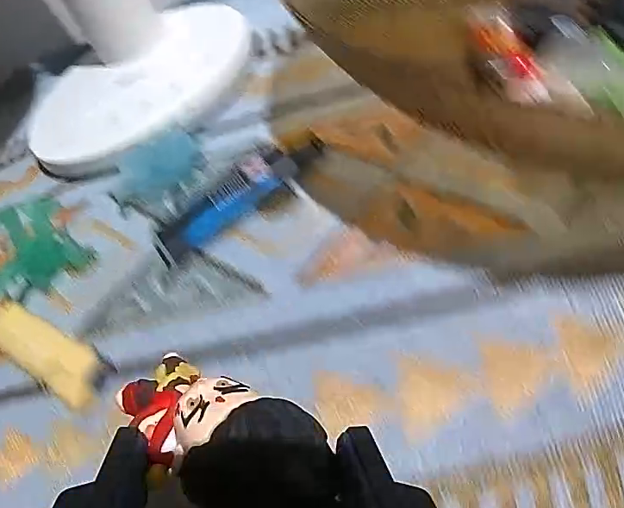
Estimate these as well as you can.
Operator: Figure out whether point <470, 281> or the small figurine @ <233, 436> is nearer the camera. Format: JSON
Robot: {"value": "small figurine @ <233, 436>"}
Operator: Estimate the distance from the camera to point <541, 400>. Give it in cm. Format: JSON
Robot: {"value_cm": 14.4}
Operator: ok so point <266, 464> and point <283, 231>, which one is further away from the camera in this shot
Format: JSON
Robot: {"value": "point <283, 231>"}
Operator: Estimate, in the real 3D scene, the distance from point <266, 464> to the small figurine @ <233, 436>. Give it in cm. Format: JSON
Robot: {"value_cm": 1.0}
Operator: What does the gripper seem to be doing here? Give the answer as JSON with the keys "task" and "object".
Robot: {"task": "picking up or moving a figurine, perhaps to tidy up scattered items", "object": "figurine with black hair and red clothing"}
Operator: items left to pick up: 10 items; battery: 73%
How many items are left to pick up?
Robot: 10 items
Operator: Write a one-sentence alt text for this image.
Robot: A blurry view past a black gripper at a figurine, with colorful items scattered on a patterned cloth near a brown container.
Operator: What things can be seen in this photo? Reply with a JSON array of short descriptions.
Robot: ["figurine with black hair and red clothing", "black gripper fingers", "round white base", "blue and black object", "green object", "yellow object with a dark end", "teal object", "brown container with colorful items inside", "light blue patterned rug or cloth"]
